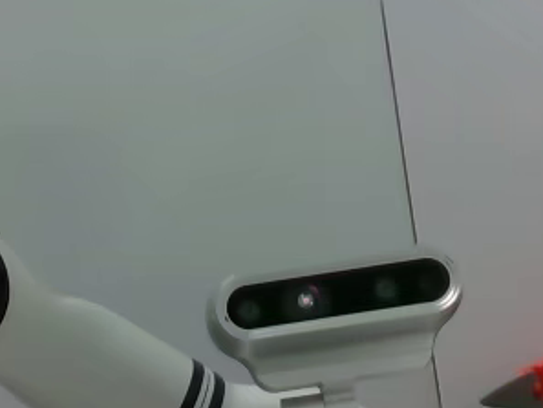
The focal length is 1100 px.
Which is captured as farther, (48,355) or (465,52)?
(465,52)

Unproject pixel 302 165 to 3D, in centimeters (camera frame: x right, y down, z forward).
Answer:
(2.2, -2.7, 77.5)

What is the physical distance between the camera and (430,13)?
0.78 meters

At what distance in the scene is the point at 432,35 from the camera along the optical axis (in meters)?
0.78

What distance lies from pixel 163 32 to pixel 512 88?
0.24 m

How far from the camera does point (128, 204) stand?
0.77 m

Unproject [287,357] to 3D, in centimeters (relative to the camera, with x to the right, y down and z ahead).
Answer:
(0.7, 6.3, 45.5)

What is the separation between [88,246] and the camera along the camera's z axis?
773 mm

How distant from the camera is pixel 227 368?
775 mm

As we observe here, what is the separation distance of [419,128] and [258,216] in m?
0.13

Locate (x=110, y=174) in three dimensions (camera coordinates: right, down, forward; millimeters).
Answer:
(-113, -21, 774)

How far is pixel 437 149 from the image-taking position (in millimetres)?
774

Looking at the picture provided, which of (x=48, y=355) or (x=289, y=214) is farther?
(x=289, y=214)

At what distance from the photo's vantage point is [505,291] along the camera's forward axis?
2.532ft

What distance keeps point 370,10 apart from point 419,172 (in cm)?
11.8

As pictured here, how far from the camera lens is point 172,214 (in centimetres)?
77.4

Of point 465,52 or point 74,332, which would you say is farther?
point 465,52

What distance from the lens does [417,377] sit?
2.555 ft

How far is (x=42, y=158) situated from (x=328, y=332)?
38.3 centimetres

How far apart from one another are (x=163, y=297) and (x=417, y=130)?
0.694ft

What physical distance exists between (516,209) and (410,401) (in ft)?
0.50
